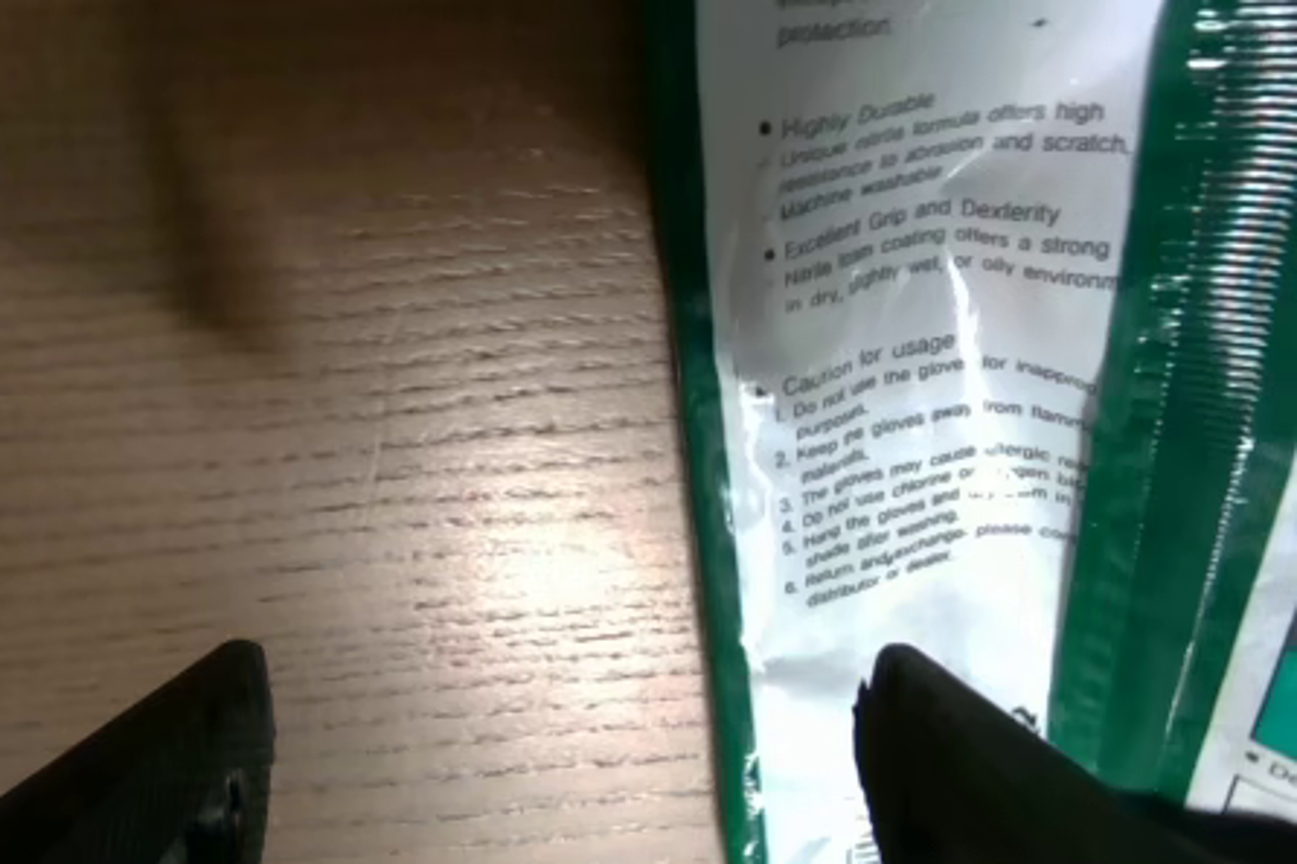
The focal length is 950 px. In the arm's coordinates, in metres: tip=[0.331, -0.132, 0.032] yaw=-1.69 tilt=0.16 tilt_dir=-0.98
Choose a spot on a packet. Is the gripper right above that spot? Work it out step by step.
Packet: pixel (1202, 647)
Spot straight below the gripper: (516, 498)
Offset right in the image ≈ 0.105 m
Offset up in the image ≈ -0.026 m
Image right, in the arm's axes = (cos(yaw), sin(yaw)) = (cos(-1.69), sin(-1.69)) = (-0.119, -0.993)
Image up, in the arm's axes = (-sin(yaw), cos(yaw)) = (0.993, -0.119)
Move = offset right × image right + offset up × image up = 0.105 × (-0.119, -0.993) + (-0.026) × (0.993, -0.119) = (-0.038, -0.101) m
Target = tip + move = (0.331, -0.132) + (-0.038, -0.101) = (0.293, -0.233) m
Distance to move = √((-0.038)² + (-0.101)²) = 0.108 m
Lined up (within 0.02 m)? 0.108 ≥ 0.02, so no
